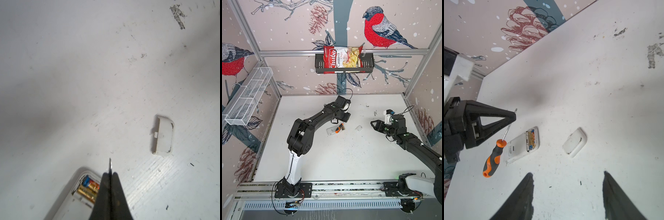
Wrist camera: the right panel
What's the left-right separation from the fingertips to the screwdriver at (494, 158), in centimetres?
14.8 to the left
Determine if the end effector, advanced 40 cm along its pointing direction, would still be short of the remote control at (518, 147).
No
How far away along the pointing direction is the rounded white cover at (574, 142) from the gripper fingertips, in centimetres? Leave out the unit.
12.5
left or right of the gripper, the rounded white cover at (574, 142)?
right
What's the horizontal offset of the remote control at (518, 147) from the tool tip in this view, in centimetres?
12.8 to the left
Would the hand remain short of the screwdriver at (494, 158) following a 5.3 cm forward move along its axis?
Yes
